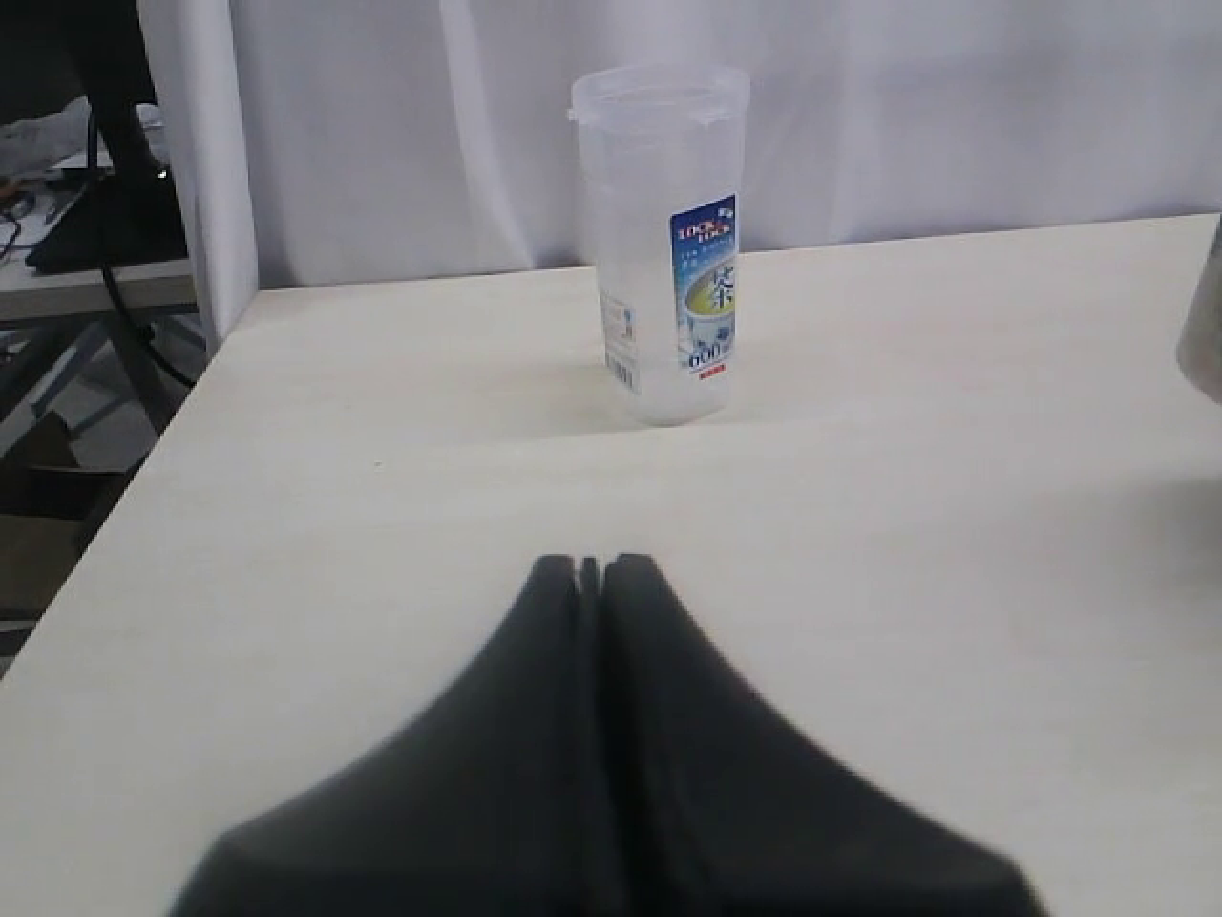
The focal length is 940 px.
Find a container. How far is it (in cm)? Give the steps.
Location: (665, 237)
Edges: (642, 418), (661, 66)
Size in pixels = sqrt((661 - 642)^2 + (418 - 66)^2) = 353 px
Real size: about 17.8 cm
Distance = focal length * real size / size in pixels = 940 * 17.8 / 353 = 47.4 cm
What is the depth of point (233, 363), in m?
0.60
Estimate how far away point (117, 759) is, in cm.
34.1
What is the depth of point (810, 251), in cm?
67.6
